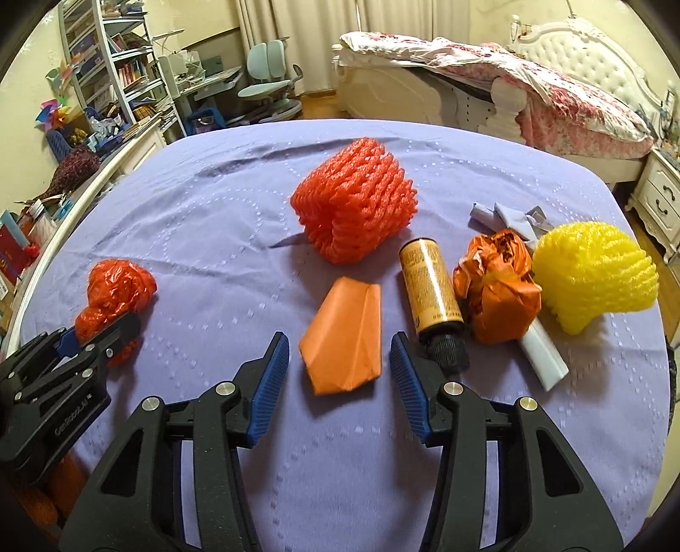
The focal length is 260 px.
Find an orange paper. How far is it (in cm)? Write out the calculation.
Pixel: (341, 342)
Endpoints: (303, 336), (380, 335)
Apparent size = sqrt((380 - 303)**2 + (336 - 335)**2) = 77 px
Physical size ~ 3.5 cm
Depth = focal length * physical size / apparent size = 260 * 3.5 / 77 = 11.8 cm
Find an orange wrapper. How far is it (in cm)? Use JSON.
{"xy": [497, 284], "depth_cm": 9.3}
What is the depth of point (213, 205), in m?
0.220
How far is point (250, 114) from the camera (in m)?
2.035
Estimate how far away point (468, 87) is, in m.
0.499
